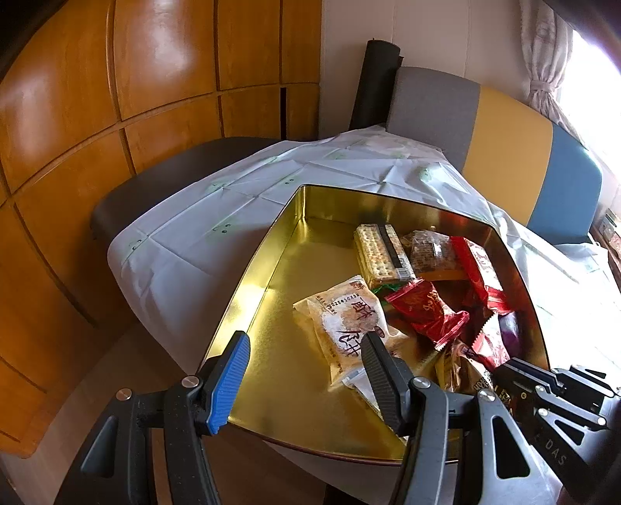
measured distance the tablecloth located at (202, 217) to the beige pastry pack located at (345, 326):
271mm
the cracker pack located at (382, 253) depth from viewpoint:
248mm
camera-nearest of the black roll located at (376, 85) and the gold tin located at (271, 248):
the gold tin
